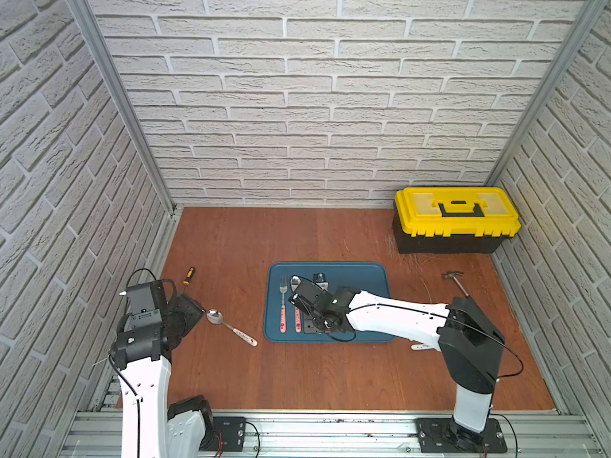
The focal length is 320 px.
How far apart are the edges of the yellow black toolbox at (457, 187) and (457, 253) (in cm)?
22.0
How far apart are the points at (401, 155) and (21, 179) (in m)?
1.006
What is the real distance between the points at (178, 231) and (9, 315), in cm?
59.8
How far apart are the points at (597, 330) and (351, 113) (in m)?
0.834
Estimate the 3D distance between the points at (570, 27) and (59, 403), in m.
1.504
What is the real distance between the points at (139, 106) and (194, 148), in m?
0.195
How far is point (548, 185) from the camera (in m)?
0.896
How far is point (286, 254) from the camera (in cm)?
109.1
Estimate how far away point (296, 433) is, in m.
0.775
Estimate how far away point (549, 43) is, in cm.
82.5
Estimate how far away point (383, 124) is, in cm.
99.9
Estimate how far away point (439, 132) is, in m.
1.022
